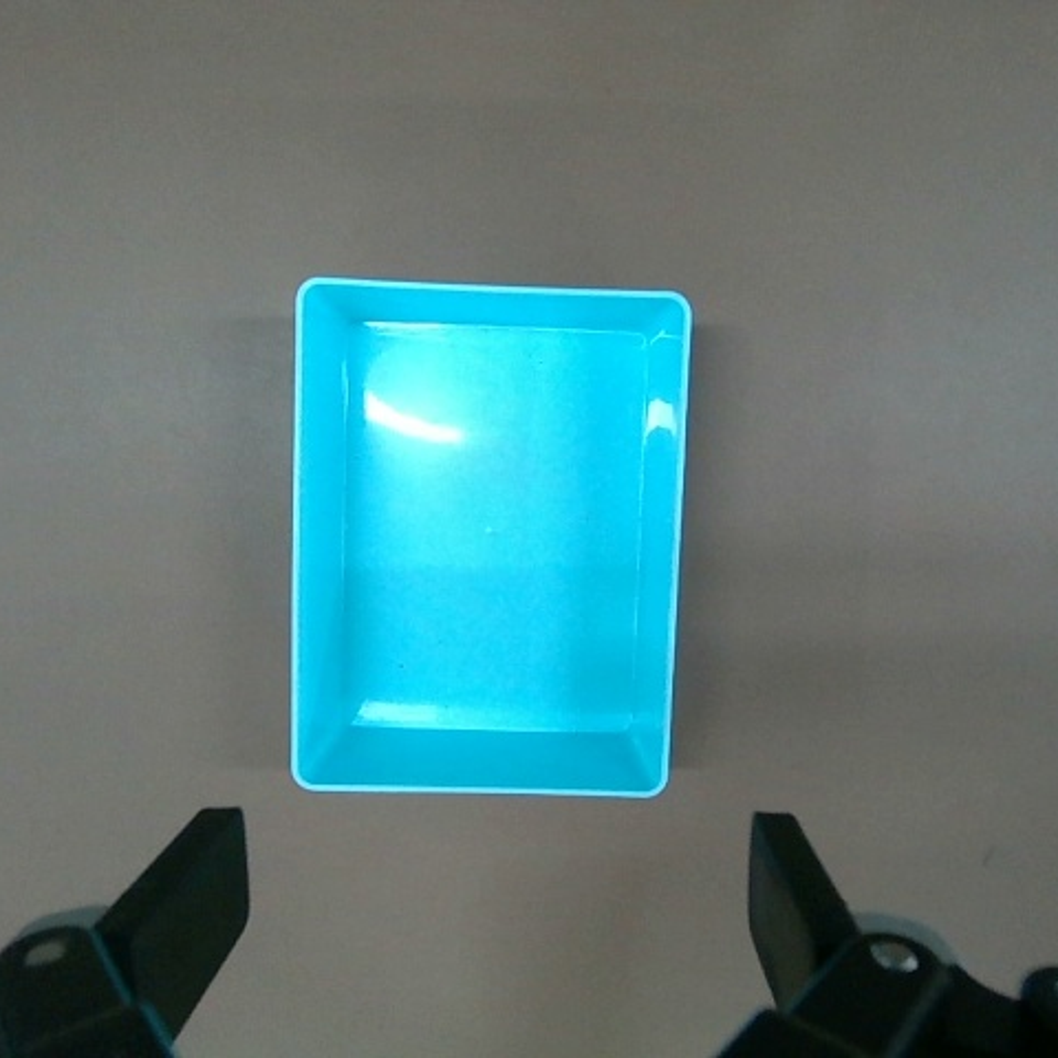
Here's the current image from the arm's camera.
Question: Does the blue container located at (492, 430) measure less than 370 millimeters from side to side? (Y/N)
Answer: Y

